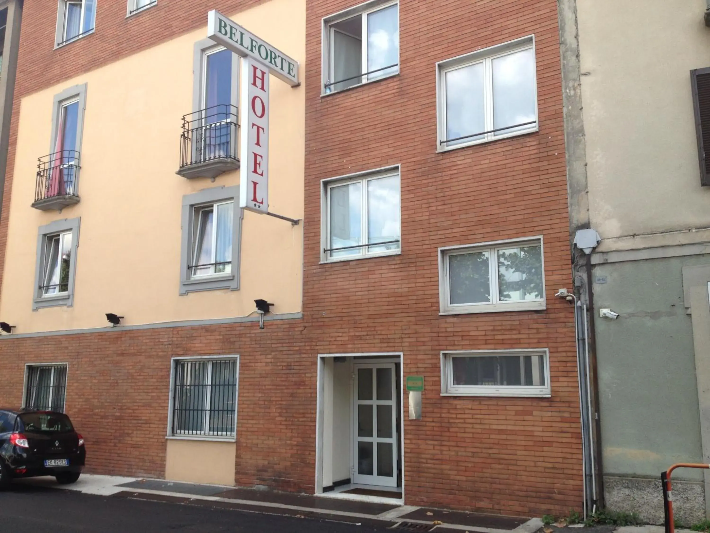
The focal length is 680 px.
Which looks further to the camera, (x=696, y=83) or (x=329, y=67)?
(x=329, y=67)

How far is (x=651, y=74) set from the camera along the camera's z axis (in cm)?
905

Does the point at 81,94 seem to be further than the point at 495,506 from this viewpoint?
Yes

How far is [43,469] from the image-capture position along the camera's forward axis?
1215 cm

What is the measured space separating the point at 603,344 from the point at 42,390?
42.5ft

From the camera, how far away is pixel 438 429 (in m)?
10.1

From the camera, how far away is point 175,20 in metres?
15.1

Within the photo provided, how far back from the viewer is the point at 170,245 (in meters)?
14.0

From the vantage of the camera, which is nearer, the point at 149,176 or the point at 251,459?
the point at 251,459

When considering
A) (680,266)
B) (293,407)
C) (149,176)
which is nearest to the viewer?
(680,266)

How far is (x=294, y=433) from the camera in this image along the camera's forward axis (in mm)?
11586

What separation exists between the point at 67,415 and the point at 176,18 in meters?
8.93

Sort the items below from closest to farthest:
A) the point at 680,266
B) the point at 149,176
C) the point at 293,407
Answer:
the point at 680,266, the point at 293,407, the point at 149,176

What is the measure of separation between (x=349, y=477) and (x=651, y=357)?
5.69 m

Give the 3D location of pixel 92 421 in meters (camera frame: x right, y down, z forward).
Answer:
(-5.61, 3.31, 14.54)

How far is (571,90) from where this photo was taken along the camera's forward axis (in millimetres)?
9672

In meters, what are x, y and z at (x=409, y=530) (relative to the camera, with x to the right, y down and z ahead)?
(0.70, 3.38, 8.71)

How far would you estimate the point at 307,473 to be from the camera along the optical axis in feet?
37.1

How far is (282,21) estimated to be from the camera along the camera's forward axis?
43.3ft

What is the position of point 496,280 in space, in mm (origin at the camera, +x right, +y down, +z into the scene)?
(2101, 213, 10125)

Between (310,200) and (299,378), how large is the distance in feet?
10.4

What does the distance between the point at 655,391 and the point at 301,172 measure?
693 cm

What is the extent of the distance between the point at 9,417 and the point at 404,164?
8.52m
